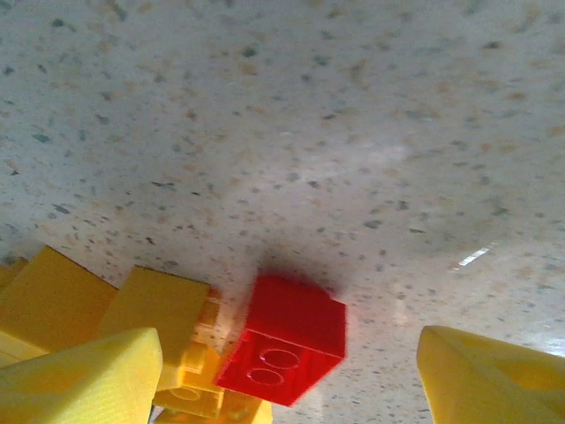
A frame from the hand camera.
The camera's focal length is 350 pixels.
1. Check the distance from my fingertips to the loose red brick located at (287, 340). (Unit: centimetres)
0.5 centimetres.
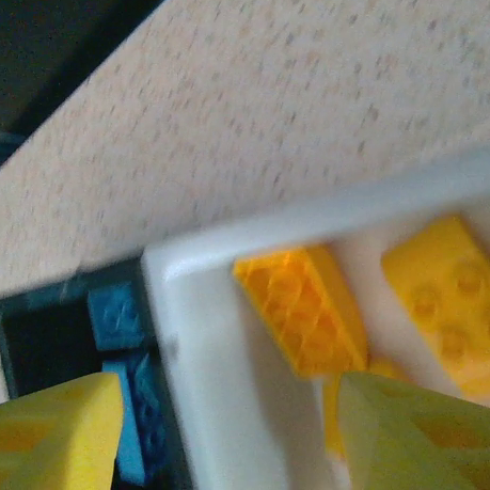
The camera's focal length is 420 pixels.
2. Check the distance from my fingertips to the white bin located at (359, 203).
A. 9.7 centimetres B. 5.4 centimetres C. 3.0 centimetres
B
